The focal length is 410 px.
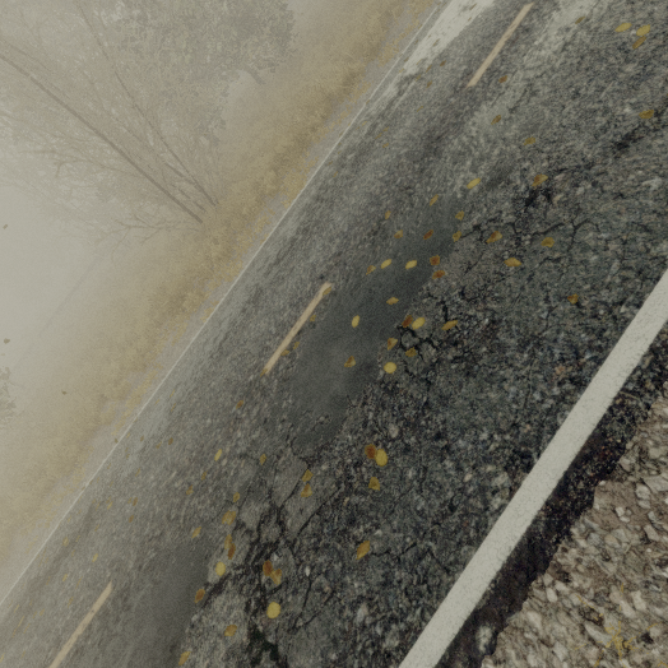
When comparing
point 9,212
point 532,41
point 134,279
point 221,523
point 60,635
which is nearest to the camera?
point 221,523

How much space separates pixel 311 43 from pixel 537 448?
19.5 metres

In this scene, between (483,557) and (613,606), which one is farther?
(483,557)

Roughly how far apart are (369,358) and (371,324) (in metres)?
0.45

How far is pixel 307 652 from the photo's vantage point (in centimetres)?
316

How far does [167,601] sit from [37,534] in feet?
24.2

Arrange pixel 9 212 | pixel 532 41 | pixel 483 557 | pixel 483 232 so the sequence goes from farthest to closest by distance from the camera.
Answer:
pixel 9 212
pixel 532 41
pixel 483 232
pixel 483 557

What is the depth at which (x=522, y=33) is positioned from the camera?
5536 mm

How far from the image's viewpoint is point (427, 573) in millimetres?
2870

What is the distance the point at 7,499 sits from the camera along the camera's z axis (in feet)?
38.7

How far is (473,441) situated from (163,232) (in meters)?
18.4

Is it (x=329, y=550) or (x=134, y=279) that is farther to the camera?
(x=134, y=279)

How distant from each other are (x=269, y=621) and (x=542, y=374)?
3039 millimetres

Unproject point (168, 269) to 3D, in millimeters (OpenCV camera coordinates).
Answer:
(-5552, -2174, 13640)

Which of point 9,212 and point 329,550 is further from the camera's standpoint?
point 9,212

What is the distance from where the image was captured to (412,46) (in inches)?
340

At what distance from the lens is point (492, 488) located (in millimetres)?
2858

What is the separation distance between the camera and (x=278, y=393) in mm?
5116

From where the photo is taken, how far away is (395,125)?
6.88m

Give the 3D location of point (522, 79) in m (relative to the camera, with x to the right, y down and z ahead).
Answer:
(2.31, -3.14, 4.99)

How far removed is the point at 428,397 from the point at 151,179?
1104 centimetres

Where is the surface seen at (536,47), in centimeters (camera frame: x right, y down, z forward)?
(256, -364, 513)

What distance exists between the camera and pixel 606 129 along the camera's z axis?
373 cm
